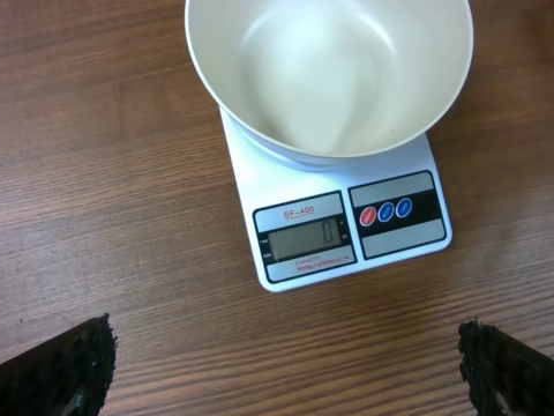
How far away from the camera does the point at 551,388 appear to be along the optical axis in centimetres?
6.6

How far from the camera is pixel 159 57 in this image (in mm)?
317

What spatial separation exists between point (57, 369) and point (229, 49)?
0.757 feet

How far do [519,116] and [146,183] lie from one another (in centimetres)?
32.2

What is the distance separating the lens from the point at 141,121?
1.007 ft

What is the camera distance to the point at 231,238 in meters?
0.292

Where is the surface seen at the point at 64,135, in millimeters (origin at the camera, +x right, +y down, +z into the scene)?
(-168, -57, 304)

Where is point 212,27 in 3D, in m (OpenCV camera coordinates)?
(-0.040, -0.113, 0.235)

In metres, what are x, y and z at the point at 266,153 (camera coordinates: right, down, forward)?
(-0.008, -0.041, 0.279)

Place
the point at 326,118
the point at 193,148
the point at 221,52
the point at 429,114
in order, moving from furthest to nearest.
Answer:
the point at 193,148 > the point at 326,118 > the point at 221,52 > the point at 429,114

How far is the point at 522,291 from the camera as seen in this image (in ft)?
0.953

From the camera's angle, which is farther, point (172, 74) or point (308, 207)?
point (172, 74)

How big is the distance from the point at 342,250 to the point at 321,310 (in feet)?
0.164

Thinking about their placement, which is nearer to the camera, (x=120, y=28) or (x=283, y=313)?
(x=283, y=313)

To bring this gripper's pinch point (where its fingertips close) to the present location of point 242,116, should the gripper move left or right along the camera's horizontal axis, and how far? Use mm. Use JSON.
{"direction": "left", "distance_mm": 27}

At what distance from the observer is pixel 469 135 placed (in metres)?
0.312

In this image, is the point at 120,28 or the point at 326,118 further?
the point at 120,28

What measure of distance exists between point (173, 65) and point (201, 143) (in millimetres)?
73

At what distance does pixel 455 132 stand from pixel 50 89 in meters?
0.337

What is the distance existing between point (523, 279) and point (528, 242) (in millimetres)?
31

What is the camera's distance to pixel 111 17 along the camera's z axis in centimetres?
32.3

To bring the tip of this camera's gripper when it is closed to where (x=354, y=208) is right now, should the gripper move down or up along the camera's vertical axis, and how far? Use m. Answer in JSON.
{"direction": "up", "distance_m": 0.033}

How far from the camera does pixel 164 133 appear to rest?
0.306m

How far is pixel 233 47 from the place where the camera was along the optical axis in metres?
0.263

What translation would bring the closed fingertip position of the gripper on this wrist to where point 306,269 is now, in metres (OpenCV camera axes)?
(0.018, 0.011, 0.178)

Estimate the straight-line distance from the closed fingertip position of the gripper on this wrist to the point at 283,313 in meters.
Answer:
0.194

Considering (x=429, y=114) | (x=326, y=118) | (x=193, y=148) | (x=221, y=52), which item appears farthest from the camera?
(x=193, y=148)
